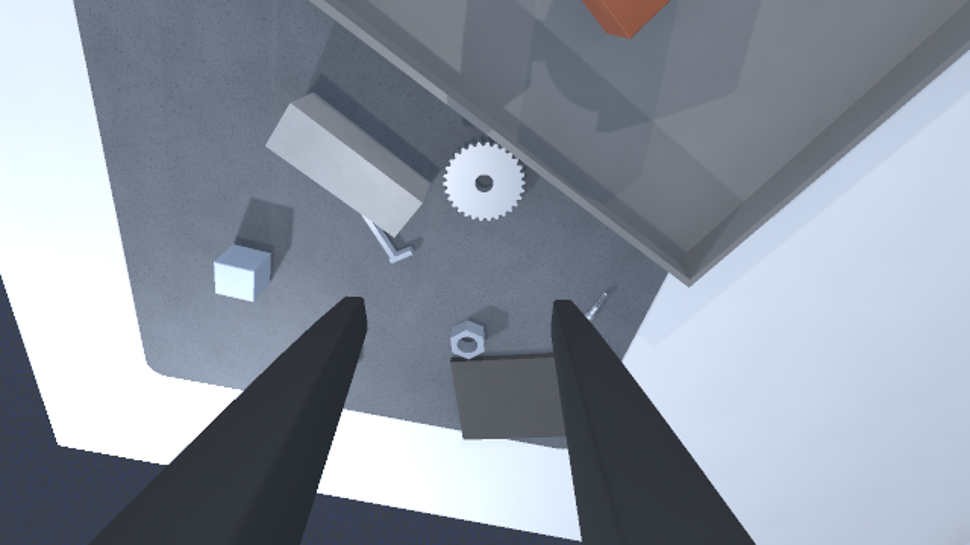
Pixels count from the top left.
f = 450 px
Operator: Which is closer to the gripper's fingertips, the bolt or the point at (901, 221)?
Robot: the bolt
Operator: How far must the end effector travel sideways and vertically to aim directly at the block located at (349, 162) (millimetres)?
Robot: 70 millimetres to the left and 21 millimetres up
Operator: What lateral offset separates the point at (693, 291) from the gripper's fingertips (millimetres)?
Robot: 166 millimetres to the right
